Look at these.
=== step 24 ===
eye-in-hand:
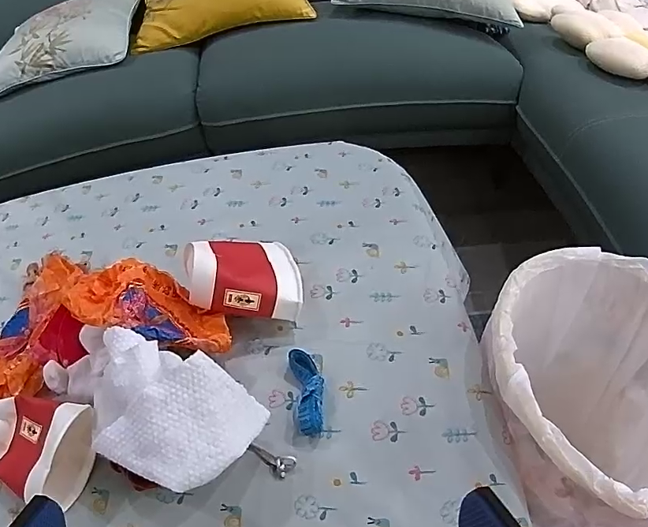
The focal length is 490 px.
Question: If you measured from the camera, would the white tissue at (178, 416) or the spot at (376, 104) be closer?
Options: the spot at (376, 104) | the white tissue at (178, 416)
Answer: the white tissue at (178, 416)

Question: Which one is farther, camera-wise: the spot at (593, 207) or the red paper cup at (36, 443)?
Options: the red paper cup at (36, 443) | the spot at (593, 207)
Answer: the spot at (593, 207)

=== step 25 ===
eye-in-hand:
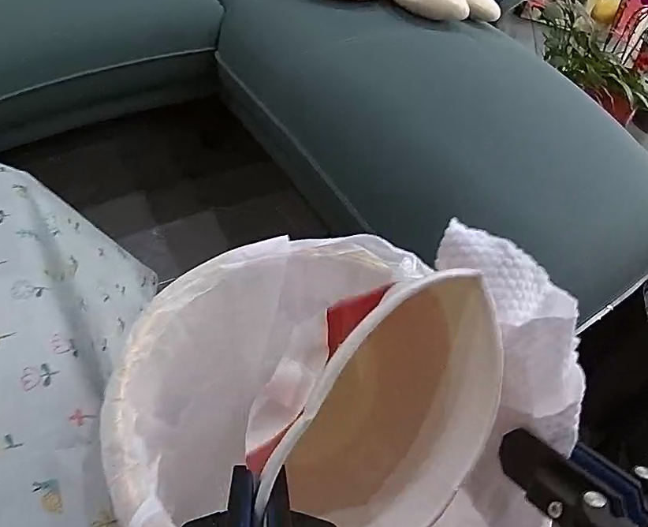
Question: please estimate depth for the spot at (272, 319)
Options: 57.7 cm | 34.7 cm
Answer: 34.7 cm

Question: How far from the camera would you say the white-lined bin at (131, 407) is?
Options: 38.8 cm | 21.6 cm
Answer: 21.6 cm

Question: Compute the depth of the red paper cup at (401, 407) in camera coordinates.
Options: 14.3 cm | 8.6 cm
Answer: 14.3 cm

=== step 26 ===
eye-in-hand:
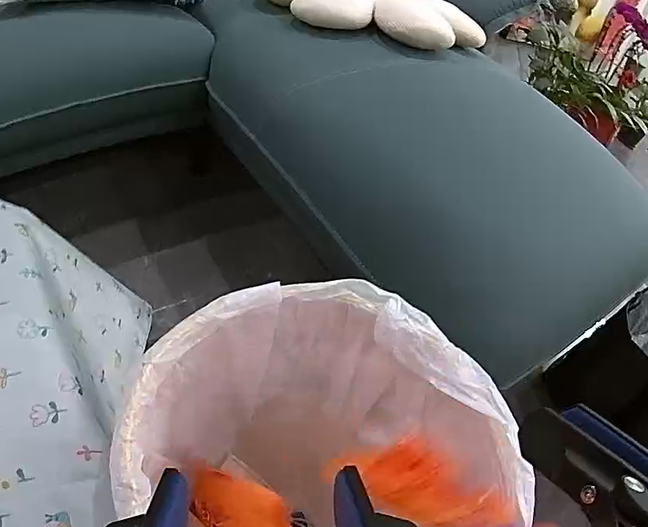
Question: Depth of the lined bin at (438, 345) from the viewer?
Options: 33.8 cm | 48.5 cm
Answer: 33.8 cm

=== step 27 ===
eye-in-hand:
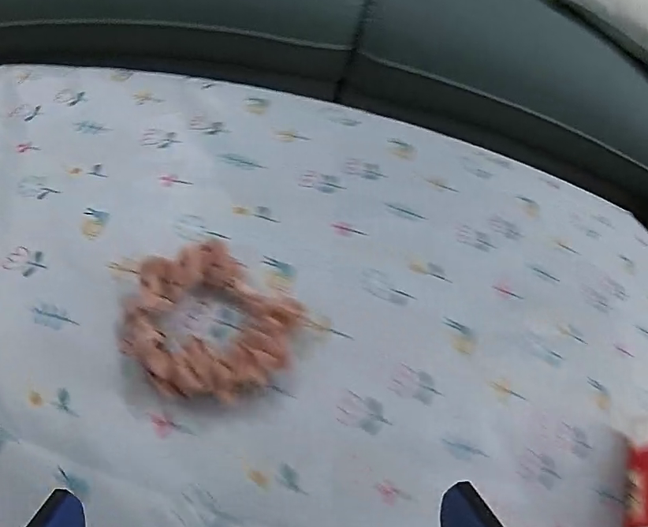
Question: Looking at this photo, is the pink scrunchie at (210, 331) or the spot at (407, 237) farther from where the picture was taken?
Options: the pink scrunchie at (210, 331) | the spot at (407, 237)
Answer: the spot at (407, 237)

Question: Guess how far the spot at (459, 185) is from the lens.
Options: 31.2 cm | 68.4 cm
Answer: 31.2 cm

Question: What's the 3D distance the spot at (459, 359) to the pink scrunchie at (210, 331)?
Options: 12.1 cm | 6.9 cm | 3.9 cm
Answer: 12.1 cm

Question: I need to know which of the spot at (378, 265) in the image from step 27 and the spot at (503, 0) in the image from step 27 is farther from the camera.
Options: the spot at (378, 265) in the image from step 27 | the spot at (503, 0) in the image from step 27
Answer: the spot at (503, 0) in the image from step 27

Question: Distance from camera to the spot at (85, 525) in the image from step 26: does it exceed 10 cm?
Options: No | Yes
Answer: Yes

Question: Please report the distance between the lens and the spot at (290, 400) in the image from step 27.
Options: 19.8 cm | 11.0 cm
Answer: 19.8 cm

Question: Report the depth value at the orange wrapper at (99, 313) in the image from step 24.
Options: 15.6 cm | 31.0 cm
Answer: 31.0 cm

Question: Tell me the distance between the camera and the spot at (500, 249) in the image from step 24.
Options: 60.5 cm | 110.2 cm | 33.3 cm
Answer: 110.2 cm

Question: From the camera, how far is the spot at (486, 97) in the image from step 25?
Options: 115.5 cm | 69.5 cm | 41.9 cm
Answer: 69.5 cm

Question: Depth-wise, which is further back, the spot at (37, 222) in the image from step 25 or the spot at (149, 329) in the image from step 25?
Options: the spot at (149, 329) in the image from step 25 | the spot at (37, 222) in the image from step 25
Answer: the spot at (37, 222) in the image from step 25

